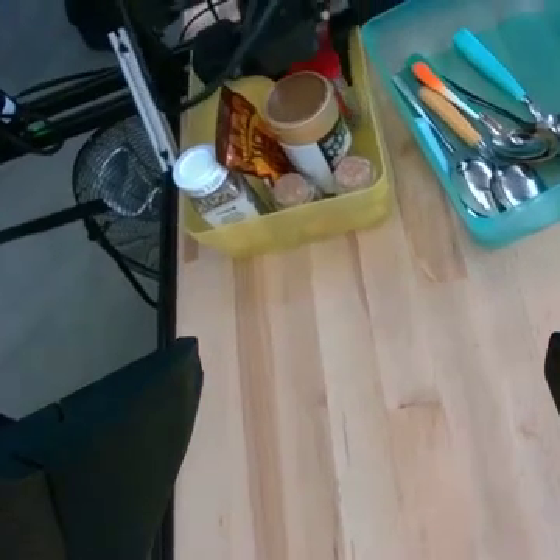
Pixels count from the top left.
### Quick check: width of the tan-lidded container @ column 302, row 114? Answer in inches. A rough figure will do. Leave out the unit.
2

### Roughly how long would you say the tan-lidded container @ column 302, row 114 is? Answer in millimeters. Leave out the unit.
82

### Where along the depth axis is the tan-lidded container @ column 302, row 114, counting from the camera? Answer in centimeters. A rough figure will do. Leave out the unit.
41

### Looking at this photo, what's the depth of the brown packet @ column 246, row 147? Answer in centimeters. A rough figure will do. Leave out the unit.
43

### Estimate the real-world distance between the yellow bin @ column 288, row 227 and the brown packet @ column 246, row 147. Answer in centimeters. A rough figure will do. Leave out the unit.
8

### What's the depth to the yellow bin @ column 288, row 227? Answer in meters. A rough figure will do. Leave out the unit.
0.45

